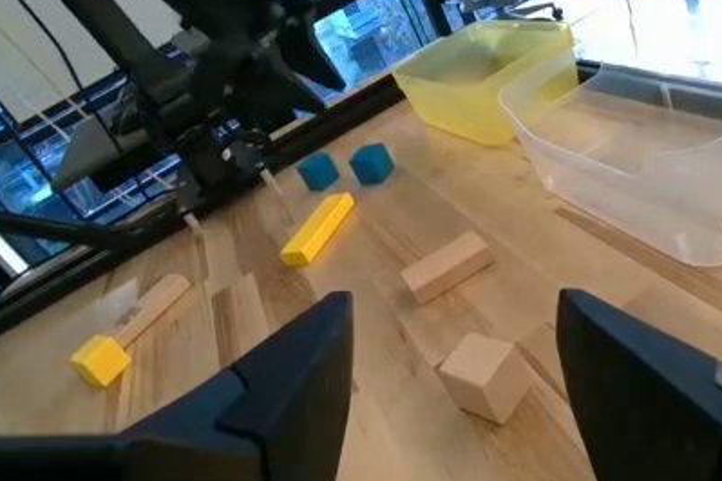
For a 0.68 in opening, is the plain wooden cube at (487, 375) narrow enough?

no

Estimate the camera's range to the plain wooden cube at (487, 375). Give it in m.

0.286

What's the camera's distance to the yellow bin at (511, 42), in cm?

68.8

